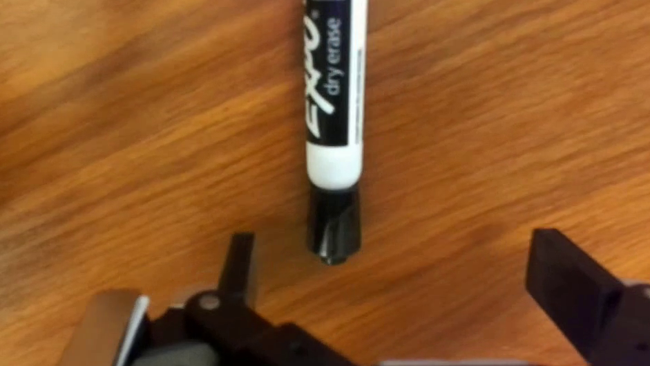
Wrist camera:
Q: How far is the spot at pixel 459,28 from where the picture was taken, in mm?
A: I'd say 151mm.
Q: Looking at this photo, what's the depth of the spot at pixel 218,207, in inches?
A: 6.4in.
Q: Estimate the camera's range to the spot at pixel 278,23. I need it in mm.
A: 145mm from the camera.
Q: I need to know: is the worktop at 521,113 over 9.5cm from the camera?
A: Yes
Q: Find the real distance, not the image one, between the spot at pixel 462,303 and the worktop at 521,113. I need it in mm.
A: Roughly 71mm.
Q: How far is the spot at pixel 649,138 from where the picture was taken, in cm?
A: I'd estimate 17.1cm.
